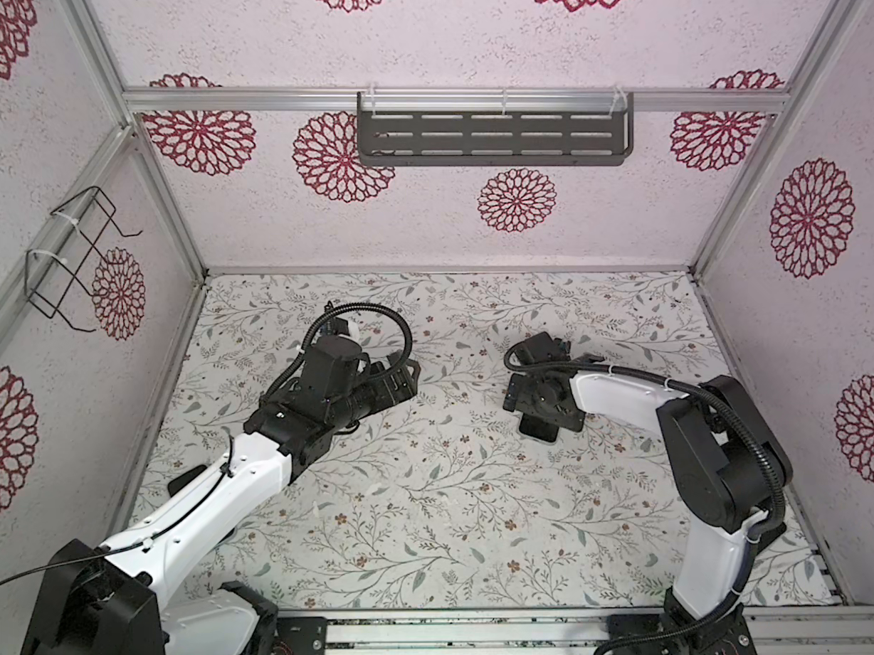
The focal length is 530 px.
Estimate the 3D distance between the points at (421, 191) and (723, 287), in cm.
73.3
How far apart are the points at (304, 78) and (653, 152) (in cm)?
68.3
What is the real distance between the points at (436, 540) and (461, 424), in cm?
21.6
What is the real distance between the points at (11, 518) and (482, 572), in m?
0.673
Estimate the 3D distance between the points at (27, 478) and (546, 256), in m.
1.067
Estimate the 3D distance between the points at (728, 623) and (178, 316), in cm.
116.1
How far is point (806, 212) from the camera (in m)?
0.950
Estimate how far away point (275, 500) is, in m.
0.897
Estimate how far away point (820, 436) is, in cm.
91.5
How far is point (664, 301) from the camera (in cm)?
118.3
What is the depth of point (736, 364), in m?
1.134
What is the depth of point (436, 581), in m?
0.818
